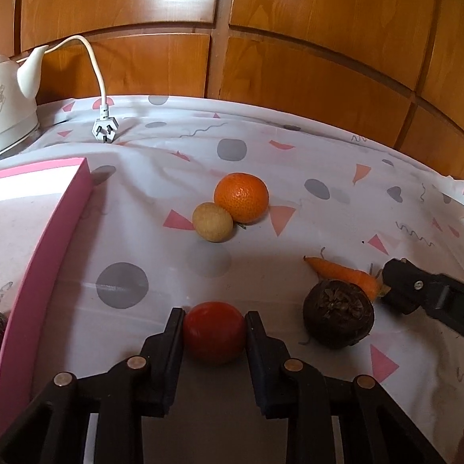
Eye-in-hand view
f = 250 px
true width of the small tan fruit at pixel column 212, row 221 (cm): 2.9
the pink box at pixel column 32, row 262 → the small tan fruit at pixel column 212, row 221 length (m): 0.107
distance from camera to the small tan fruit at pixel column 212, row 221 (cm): 15.3
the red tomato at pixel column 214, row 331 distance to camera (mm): 100
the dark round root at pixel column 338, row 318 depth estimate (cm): 11.2
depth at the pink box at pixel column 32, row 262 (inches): 3.7
